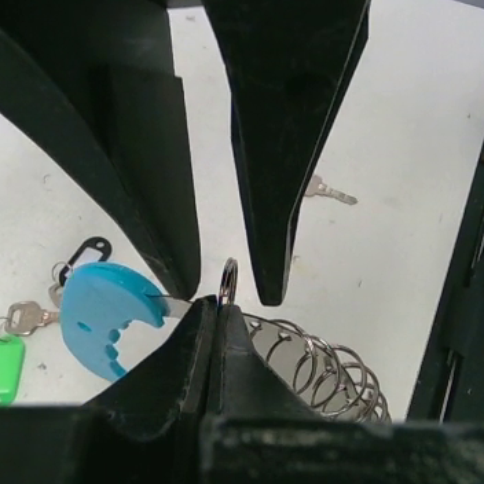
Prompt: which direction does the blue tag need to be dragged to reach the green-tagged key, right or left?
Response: left

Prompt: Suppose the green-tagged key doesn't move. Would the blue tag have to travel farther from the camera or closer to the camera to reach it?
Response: farther

